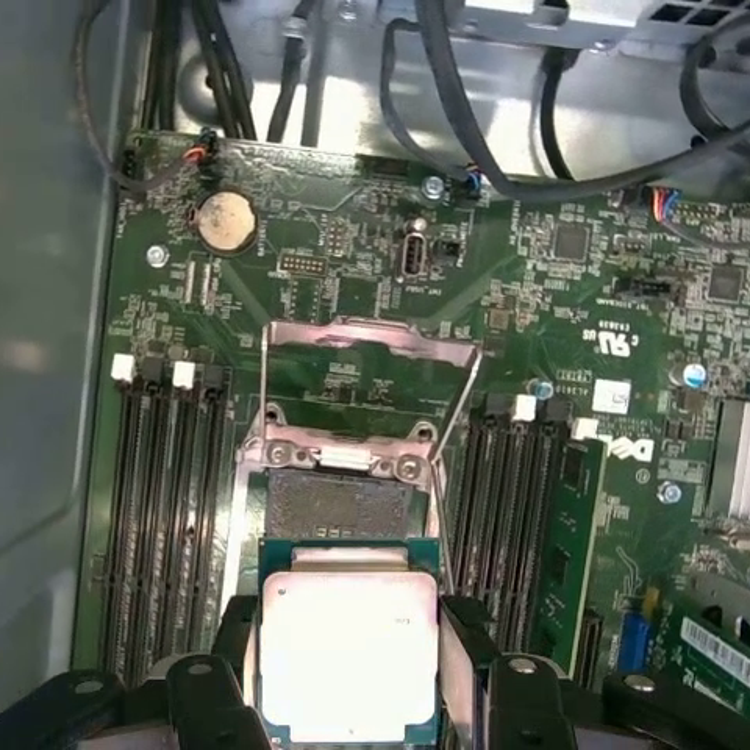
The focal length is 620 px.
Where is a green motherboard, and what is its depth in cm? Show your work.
Location: (625, 328)
Opposite edges: (96, 411), (720, 413)
Size in pixels = √((720 − 96)² + (413 − 411)²) = 624 px
Physical size ≈ 22.9 cm
Distance from the camera = focal length × physical size ÷ size in pixels = 620 × 22.9 ÷ 624 = 22.8 cm
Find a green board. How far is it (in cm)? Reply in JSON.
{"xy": [528, 282], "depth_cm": 22.3}
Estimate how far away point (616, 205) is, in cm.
22.2
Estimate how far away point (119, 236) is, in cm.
22.2
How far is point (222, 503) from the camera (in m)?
0.23
